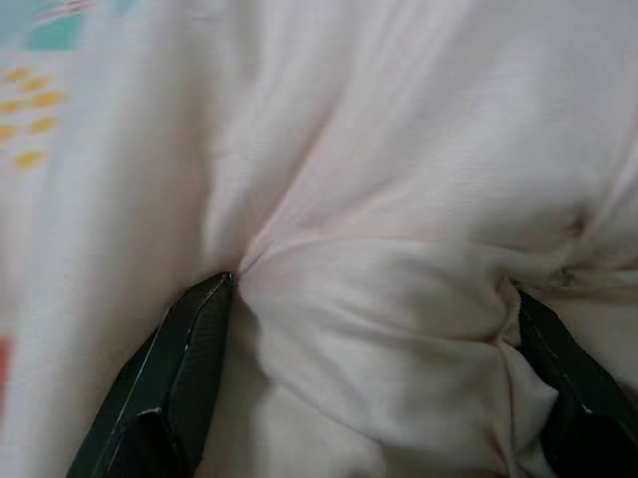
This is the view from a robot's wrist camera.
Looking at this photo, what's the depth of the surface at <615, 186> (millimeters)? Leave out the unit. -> 79
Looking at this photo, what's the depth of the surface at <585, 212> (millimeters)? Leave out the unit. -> 83
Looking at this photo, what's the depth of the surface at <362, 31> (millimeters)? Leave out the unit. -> 91
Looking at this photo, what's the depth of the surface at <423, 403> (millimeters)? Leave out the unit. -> 78
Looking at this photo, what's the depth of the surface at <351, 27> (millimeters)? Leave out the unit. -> 93
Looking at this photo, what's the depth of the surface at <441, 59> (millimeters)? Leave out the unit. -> 82
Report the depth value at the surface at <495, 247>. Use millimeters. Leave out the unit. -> 84
